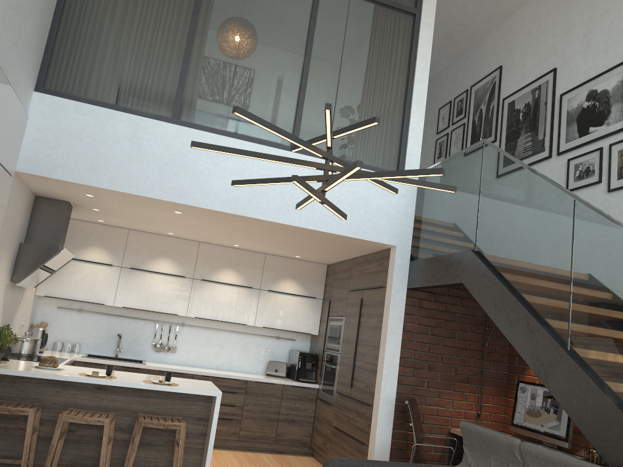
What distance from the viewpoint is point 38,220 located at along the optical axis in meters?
5.27

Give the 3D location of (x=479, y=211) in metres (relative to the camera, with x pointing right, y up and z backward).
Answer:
(1.37, 0.18, -4.39)

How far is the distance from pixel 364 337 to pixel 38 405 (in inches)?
120

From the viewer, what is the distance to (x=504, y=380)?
546 centimetres

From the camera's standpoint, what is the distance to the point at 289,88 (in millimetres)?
5262

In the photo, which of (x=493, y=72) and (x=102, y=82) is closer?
(x=102, y=82)

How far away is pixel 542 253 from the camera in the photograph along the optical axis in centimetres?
358

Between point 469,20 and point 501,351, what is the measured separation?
4136 millimetres

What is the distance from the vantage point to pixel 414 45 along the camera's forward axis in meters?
5.73

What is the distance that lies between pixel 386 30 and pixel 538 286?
334 cm

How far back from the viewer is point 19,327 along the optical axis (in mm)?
5710

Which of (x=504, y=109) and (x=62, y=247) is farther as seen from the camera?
(x=504, y=109)

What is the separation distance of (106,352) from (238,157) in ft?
10.7

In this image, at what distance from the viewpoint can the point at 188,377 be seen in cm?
629

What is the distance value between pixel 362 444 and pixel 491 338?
5.48 feet

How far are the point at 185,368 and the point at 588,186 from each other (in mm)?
4772

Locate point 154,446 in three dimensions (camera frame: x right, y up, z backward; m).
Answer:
(-1.34, -1.82, -4.61)

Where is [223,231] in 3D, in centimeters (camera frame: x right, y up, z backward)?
(-95, 2, -584)

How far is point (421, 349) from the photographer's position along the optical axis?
206 inches

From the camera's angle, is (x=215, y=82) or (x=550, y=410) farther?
(x=215, y=82)

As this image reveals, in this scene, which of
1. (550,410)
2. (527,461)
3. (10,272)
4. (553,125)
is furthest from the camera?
(553,125)

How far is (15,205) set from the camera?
4656 mm

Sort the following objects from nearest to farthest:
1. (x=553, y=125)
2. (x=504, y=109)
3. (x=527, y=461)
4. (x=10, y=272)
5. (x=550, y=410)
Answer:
(x=527, y=461)
(x=550, y=410)
(x=10, y=272)
(x=553, y=125)
(x=504, y=109)
